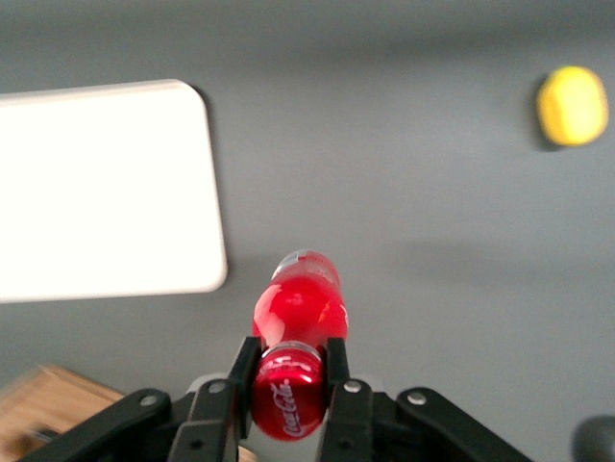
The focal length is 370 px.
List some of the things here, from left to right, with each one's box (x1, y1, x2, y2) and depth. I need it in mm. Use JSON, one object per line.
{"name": "white rectangular board", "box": [0, 80, 227, 303], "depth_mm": 481}
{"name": "yellow lemon", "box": [536, 66, 608, 146], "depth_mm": 390}

